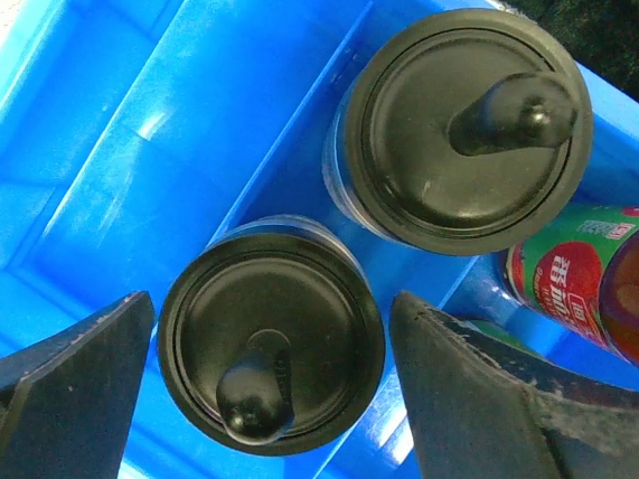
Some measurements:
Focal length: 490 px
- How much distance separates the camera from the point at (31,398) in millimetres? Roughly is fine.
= 74
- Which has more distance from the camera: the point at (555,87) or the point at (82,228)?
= point at (82,228)
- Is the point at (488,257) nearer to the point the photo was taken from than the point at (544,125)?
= no
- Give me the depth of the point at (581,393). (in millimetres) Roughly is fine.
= 73
